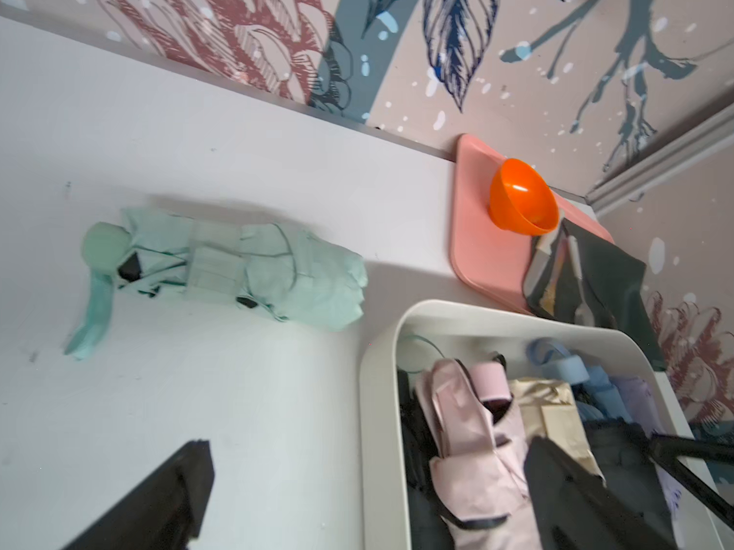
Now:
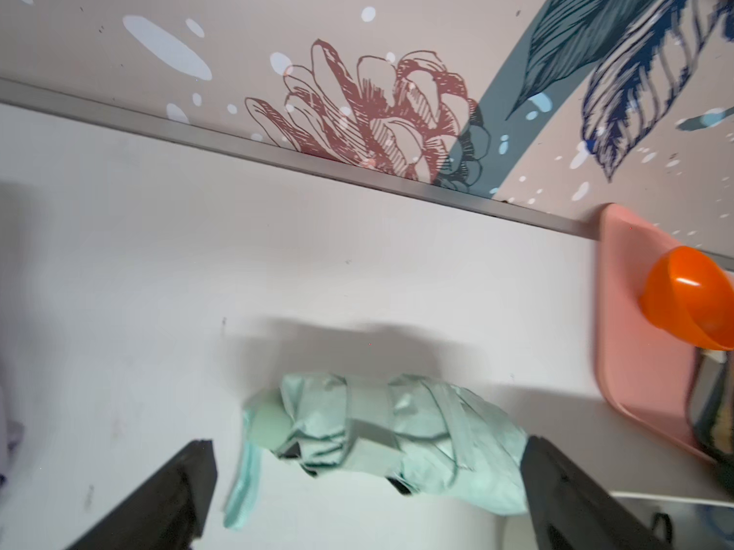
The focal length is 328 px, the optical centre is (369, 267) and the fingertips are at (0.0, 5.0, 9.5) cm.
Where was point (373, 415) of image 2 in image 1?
[219, 239]
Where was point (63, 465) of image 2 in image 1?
out of view
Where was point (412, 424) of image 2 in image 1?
[257, 246]
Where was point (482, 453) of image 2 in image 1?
[322, 266]
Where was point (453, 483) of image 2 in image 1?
[293, 287]
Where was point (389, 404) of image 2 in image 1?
[236, 233]
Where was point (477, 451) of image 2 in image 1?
[316, 264]
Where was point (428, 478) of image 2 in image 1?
[270, 287]
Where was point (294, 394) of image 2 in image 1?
[134, 217]
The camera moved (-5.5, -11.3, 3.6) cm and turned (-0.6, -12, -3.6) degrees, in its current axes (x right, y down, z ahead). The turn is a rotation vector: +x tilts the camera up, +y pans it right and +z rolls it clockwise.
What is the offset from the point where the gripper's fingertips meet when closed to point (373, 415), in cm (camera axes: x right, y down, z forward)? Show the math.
In image 1: (219, 239)
Lens distortion: small
Corrected for the turn = (219, 239) rotated by (0.6, 12, 3.6) degrees = (298, 231)
Disparity in y = 231 - 415 = -184 px
Pixels from centre = 231 - 267 = -36 px
Depth = (focal length * move down - pixels from centre * move ahead) / disparity = (328 * (-11.3) - (-36) * 3.6) / (-184) = (-3706.4 - (-129.6)) / (-184) = -3576.8 / (-184) = 19.4 cm
Right of the camera ≈ 0.2 cm
Down from the camera ≈ 8.3 cm
Offset = (right, down, depth) - fingertips = (0.2, 8.3, 19.4) - (0.0, 5.0, 9.5) = (0.2, 3.3, 9.9) cm
Would closing now pinch that exact spot? no
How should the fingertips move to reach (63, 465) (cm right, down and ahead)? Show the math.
In image 1: out of view, so can't triangulate
Depth by eye ≈ 19.6 cm
Right of the camera ≈ -18.4 cm
Down from the camera ≈ 11.2 cm
Offset = (right, down, depth) - fingertips = (-18.4, 11.2, 19.6) - (0.0, 5.0, 9.5) = (-18.4, 6.2, 10.1) cm
Would closing now pinch that exact spot? no
